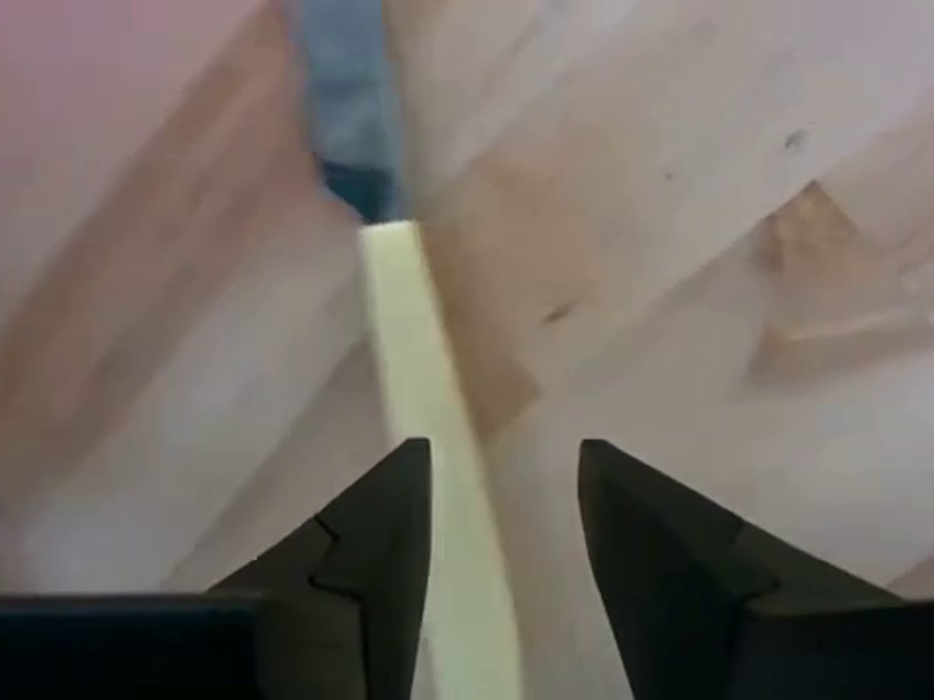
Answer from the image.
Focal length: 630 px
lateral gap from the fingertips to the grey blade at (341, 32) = 3.0 cm left.
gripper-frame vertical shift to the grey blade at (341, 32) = 7.2 cm up.
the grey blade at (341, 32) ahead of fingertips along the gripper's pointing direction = 2.9 cm.
